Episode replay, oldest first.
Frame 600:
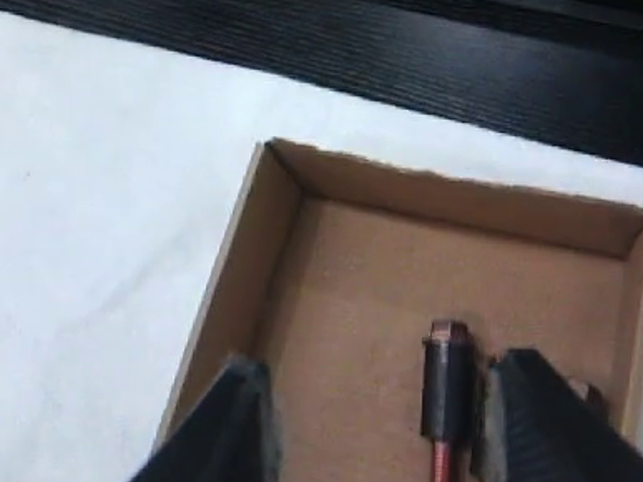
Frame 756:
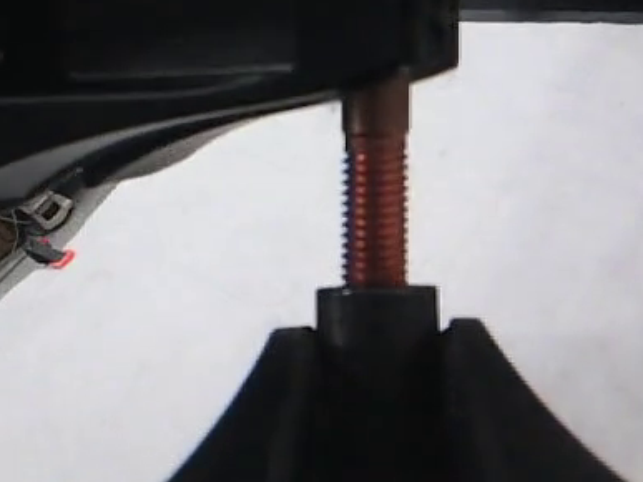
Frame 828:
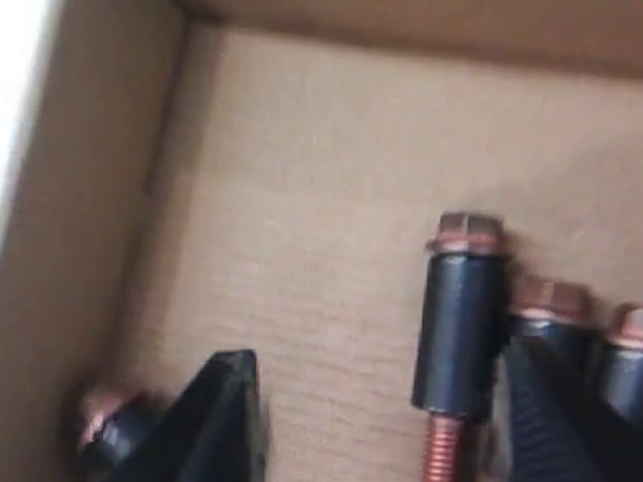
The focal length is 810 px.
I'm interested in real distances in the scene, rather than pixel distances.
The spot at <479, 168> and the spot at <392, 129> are 0.023 m apart.
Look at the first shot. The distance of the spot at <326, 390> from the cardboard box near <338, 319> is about 0.027 m.
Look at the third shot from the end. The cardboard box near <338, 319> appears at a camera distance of 0.327 m.
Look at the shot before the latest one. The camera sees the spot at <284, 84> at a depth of 0.122 m.
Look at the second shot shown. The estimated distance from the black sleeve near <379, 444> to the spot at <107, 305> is 0.534 m.
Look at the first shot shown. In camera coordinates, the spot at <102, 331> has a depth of 0.346 m.
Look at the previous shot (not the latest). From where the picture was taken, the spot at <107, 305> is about 0.618 m away.
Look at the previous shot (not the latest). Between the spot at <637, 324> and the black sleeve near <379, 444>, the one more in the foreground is the black sleeve near <379, 444>.
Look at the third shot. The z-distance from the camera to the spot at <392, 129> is 0.189 m.
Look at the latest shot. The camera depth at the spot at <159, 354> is 0.197 m.
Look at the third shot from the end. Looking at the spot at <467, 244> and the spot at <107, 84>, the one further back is the spot at <107, 84>.
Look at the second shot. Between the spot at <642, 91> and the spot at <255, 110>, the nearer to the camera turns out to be the spot at <255, 110>.
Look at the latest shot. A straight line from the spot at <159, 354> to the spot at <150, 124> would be 0.054 m long.
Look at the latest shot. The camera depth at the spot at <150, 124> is 0.193 m.
